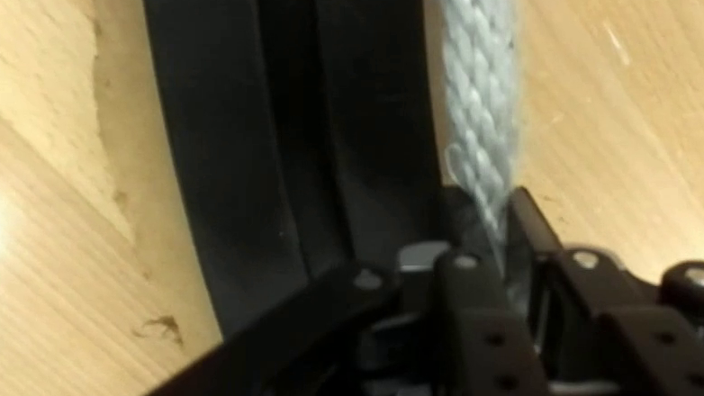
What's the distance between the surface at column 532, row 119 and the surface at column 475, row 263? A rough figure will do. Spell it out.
Five inches
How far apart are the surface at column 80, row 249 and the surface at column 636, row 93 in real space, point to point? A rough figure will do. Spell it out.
Eight inches
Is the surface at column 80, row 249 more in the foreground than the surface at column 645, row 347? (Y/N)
N
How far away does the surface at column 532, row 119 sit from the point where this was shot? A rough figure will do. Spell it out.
Nine inches
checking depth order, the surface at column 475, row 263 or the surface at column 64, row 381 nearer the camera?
The surface at column 475, row 263
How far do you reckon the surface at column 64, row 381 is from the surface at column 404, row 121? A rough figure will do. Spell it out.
Seven inches
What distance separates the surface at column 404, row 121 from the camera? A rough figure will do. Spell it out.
Six inches
